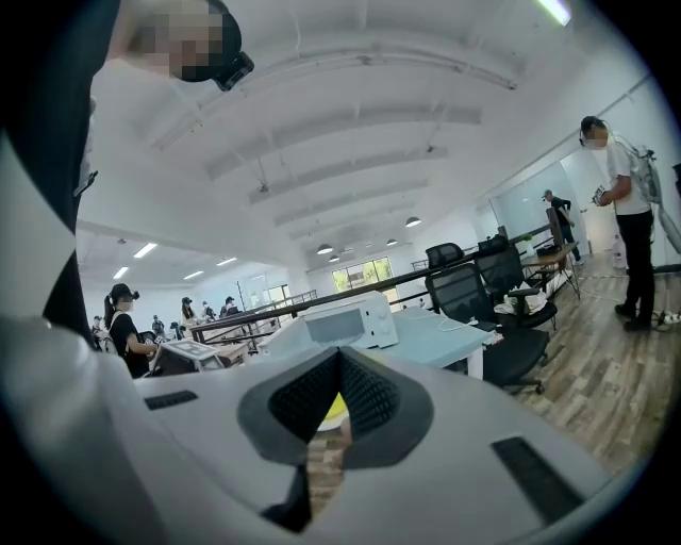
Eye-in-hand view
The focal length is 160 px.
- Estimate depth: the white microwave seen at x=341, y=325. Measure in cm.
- 82.5 cm
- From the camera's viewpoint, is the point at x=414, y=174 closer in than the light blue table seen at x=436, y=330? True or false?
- false
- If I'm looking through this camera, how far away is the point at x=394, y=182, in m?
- 4.536 m
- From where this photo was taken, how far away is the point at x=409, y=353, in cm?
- 59.4 cm
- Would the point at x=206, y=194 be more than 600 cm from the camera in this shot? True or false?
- false
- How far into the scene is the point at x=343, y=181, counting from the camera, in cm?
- 403.1 cm
